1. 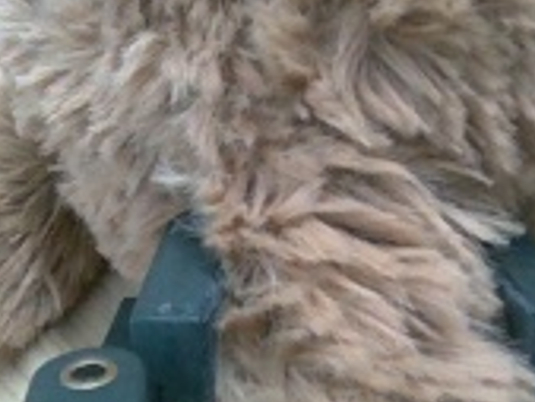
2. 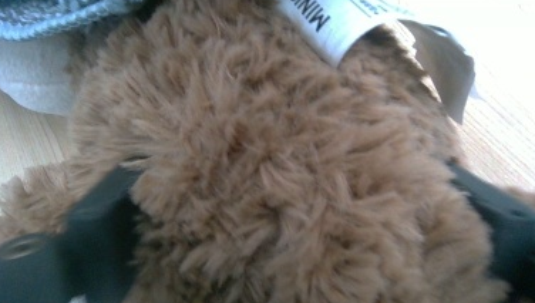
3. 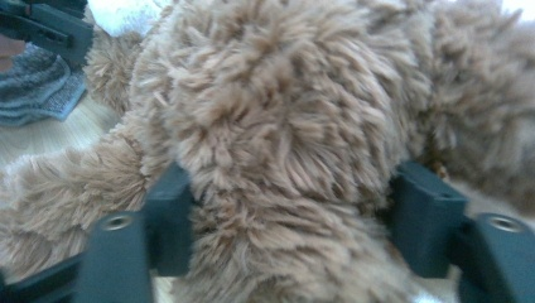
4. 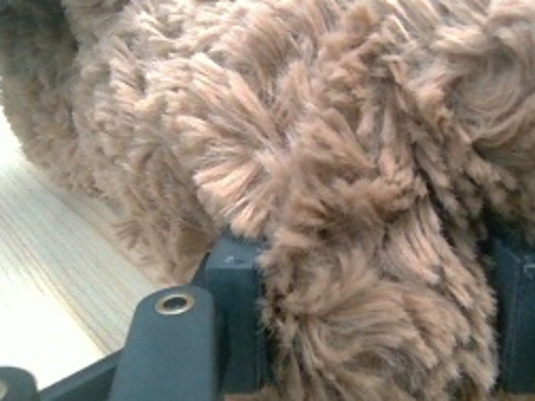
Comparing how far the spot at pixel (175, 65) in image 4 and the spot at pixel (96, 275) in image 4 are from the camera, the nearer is the spot at pixel (175, 65) in image 4.
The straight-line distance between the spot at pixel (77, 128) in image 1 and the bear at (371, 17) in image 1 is 1.6in.
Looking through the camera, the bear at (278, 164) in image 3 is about 3.1in away.
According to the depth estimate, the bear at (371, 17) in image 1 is 3.0in from the camera.
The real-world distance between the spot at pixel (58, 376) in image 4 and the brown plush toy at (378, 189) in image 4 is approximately 5.4in.
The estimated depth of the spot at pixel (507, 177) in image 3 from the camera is 3.1in.
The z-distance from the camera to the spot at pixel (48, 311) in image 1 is 5.9in.
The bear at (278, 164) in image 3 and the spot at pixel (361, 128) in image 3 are 1.0in apart.
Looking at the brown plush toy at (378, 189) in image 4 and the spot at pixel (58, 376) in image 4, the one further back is the spot at pixel (58, 376) in image 4.
